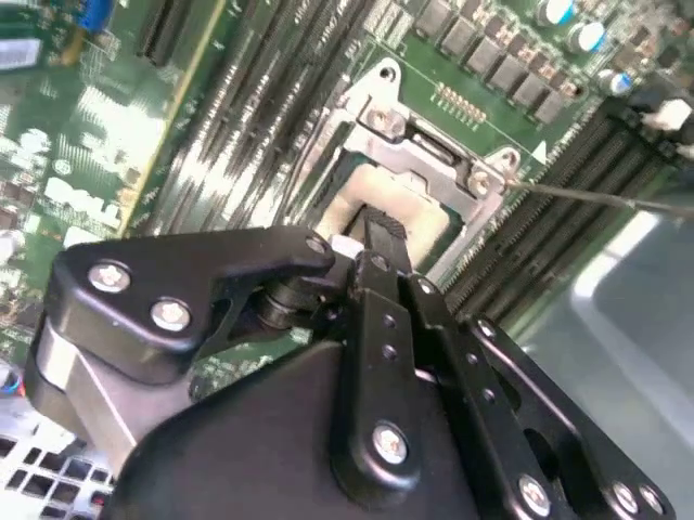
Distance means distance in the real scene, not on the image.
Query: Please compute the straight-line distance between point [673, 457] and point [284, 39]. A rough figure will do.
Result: 0.18 m
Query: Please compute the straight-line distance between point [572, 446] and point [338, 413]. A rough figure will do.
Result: 0.06 m
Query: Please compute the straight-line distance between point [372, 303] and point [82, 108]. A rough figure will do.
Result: 0.12 m
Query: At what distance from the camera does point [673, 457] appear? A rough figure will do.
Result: 0.13 m
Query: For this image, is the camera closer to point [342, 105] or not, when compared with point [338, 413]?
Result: no
